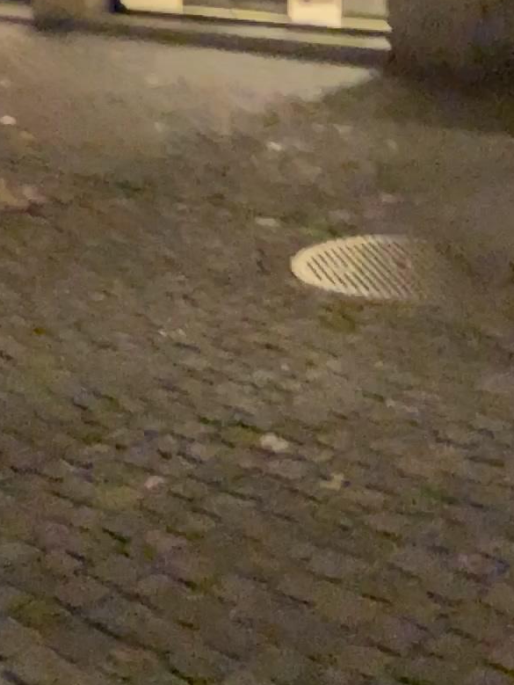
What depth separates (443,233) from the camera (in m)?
4.90

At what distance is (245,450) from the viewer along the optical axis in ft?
10.2

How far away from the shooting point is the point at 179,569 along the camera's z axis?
2600mm

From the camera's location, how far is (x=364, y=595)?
2.49 m

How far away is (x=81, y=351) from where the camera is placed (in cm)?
376

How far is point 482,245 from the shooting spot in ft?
15.6

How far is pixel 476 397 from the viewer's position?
3415 millimetres

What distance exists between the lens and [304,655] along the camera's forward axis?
7.62ft

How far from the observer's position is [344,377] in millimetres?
3547
